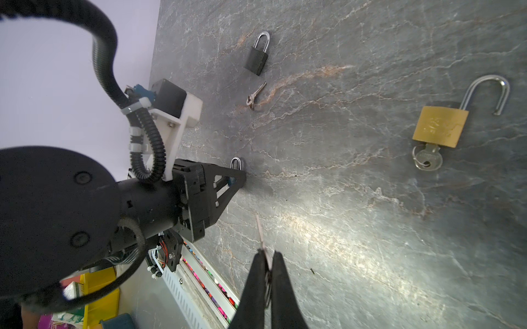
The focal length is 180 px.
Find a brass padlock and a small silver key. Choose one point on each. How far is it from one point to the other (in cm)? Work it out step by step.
Brass padlock: pixel (442, 121), depth ≈ 13.0 cm
Small silver key: pixel (427, 159), depth ≈ 13.7 cm
Offset in the image plane ≈ 2.5 cm
Depth offset = 13.7 − 13.0 = 0.7 cm
Distance = √(offset in the image plane² + depth offset²) = √(2.5² + 0.7²) = 2.6 cm
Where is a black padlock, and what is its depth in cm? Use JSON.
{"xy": [257, 58], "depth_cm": 25.4}
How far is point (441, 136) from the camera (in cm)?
13.0
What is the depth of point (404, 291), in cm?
14.6
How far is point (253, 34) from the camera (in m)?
0.273
